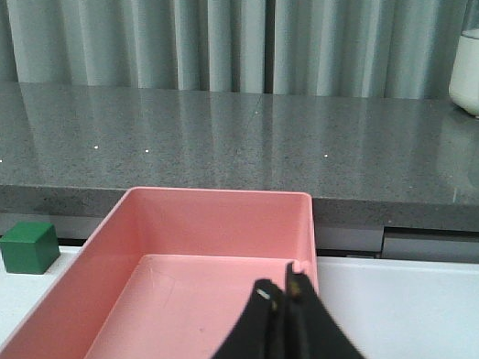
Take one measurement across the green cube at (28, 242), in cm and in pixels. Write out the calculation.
Real span ≈ 6.6 cm
Edges: (27, 272), (29, 222)
Span in pixels = sqrt((29 - 27)^2 + (272 - 222)^2) = 50 px
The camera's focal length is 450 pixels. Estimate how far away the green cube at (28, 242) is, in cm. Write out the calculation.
Distance = focal length * real span / span in pixels = 450 * 6.6 / 50 = 59.4 cm
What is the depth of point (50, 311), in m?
0.394
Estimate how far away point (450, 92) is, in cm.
108.2
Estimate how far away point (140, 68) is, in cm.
119.0
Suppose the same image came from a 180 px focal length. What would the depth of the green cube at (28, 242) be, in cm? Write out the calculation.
Distance = focal length * real span / span in pixels = 180 * 6.6 / 50 = 23.8 cm
